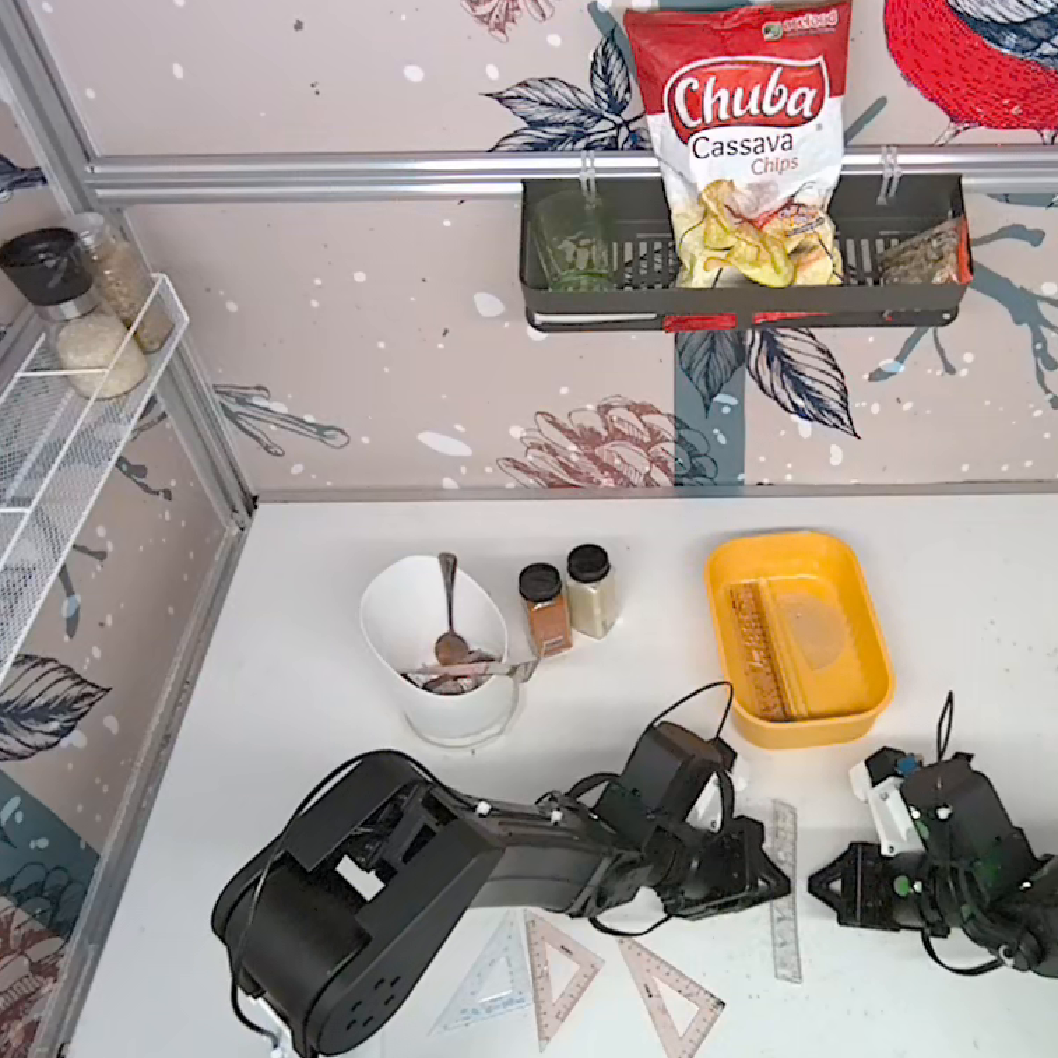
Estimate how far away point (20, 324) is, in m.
0.873
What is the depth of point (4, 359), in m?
0.842
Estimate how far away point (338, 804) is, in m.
0.533
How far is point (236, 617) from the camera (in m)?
1.138
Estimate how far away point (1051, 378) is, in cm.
118.2
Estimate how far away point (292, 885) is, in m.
0.508
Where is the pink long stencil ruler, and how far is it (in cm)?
(756, 625), 109.4 cm
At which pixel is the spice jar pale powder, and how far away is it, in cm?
(593, 591), 103.6 cm
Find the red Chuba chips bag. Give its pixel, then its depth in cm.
(747, 134), 83.2 cm
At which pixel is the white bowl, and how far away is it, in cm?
(470, 703), 94.0 cm
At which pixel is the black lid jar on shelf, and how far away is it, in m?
(52, 267), 0.785 m
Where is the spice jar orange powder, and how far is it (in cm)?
(551, 617), 102.9 cm
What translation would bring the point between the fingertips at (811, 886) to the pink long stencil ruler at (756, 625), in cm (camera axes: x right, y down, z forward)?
-3.3, -22.4, 18.7
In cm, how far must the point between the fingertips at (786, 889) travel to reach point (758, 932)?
4.5
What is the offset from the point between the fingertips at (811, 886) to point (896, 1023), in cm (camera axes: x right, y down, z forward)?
6.2, 9.5, -6.2
